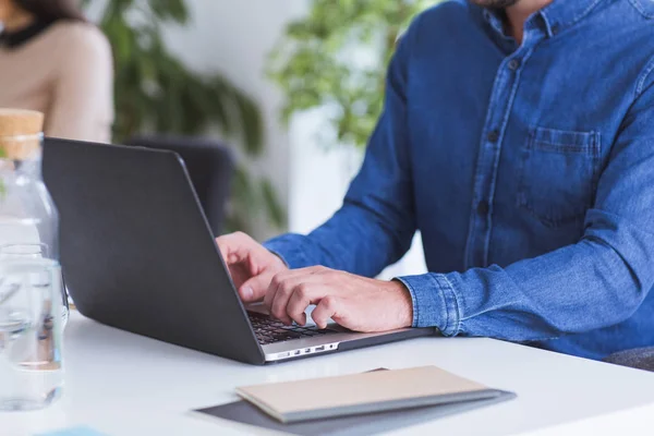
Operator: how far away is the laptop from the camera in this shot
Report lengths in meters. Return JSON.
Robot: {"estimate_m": 1.54}
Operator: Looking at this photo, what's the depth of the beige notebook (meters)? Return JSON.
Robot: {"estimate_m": 1.38}
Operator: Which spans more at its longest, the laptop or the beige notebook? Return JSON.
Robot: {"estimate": "laptop"}
